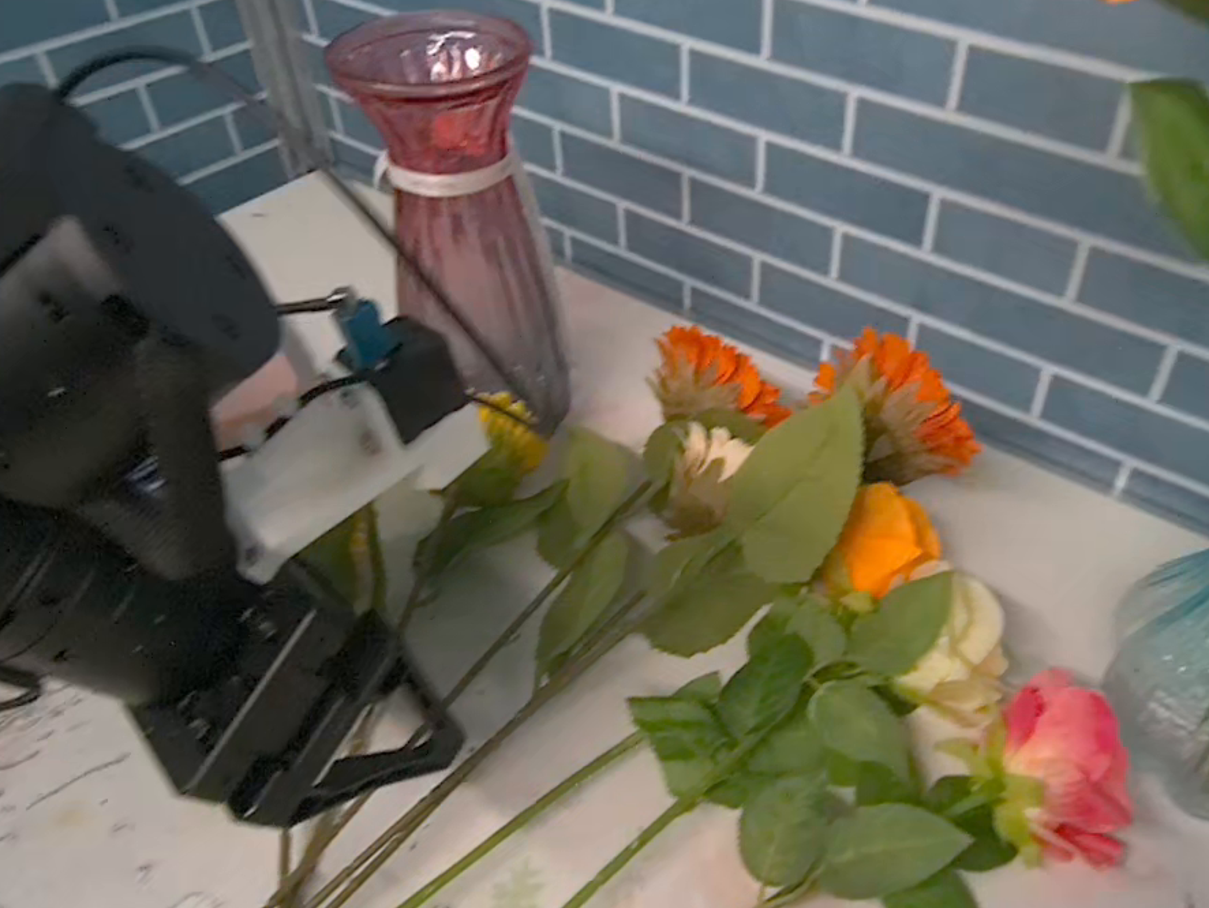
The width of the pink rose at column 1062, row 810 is 5.1 centimeters.
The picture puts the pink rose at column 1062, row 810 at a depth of 38.9 centimeters.
